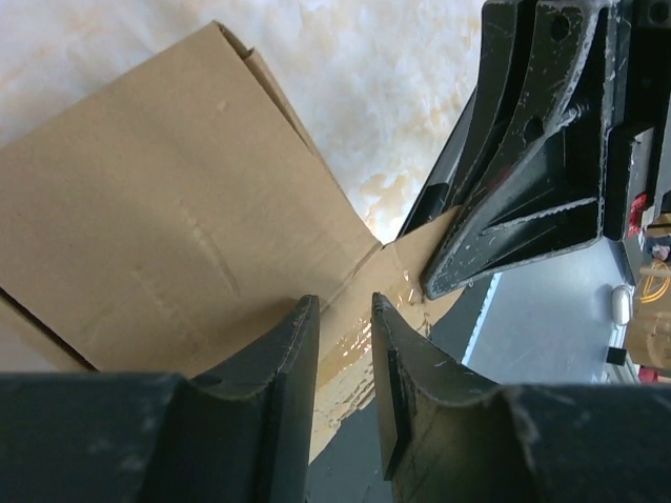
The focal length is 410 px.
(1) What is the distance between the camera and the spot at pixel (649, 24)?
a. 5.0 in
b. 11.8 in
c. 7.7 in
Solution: a
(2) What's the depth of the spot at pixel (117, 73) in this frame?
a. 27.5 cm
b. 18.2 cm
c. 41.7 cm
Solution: b
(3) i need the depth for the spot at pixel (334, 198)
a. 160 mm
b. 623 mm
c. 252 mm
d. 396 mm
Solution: a
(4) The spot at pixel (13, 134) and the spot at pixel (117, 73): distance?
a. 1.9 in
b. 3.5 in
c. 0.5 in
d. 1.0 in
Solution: a
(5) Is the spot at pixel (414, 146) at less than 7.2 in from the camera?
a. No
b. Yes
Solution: a
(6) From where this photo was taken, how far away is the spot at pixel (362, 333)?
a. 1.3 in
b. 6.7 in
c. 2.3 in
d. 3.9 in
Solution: b
